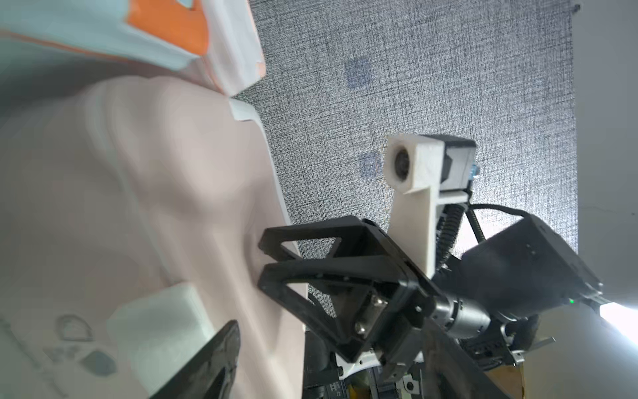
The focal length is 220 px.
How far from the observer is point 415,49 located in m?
0.586

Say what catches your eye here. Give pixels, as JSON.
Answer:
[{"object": "white latch", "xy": [162, 321]}]

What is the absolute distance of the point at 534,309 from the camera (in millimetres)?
148

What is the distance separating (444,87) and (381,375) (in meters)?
0.674

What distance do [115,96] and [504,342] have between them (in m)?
0.297

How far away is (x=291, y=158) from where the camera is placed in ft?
2.086

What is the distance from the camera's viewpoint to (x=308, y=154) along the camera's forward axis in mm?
634

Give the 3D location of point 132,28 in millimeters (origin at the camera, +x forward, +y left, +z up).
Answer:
(85, 74, 63)

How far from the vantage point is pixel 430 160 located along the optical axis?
0.398ft

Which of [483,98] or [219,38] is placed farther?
[483,98]

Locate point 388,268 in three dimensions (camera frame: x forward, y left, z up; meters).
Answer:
(0.128, -0.036, -0.035)

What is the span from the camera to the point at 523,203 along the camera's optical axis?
25.91 inches

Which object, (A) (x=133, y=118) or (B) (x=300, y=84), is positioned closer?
(A) (x=133, y=118)

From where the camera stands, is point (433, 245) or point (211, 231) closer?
point (211, 231)

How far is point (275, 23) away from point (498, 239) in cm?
67.1

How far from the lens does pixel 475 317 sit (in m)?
0.169

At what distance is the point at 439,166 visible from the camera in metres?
0.123
